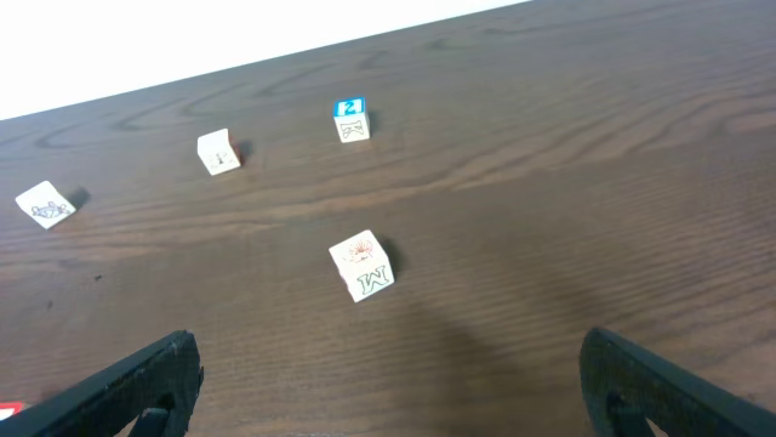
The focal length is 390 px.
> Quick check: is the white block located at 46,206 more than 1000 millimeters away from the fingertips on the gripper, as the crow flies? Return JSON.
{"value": false}
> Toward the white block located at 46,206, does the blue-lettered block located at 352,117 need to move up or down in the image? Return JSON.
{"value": "down"}
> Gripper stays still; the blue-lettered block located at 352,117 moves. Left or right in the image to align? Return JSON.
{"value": "right"}
